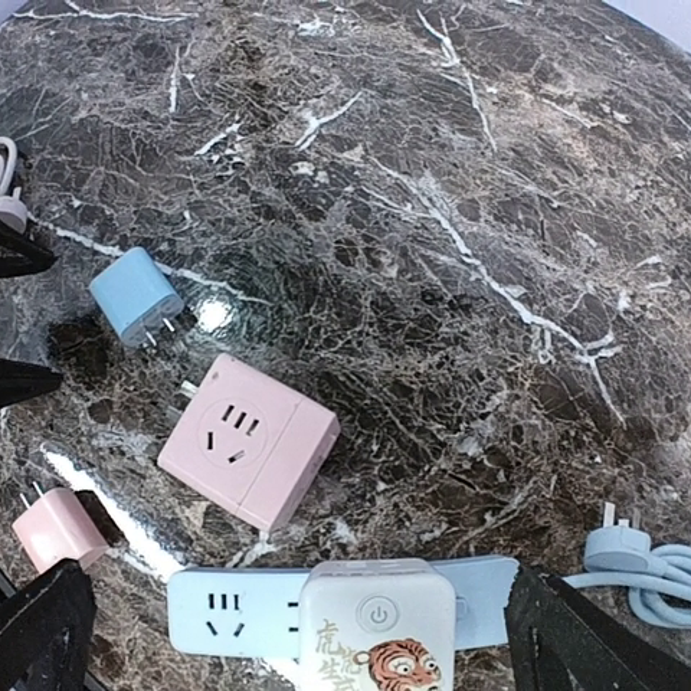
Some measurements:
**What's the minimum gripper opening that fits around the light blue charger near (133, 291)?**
41 mm

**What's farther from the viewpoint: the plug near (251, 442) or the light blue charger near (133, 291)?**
The light blue charger

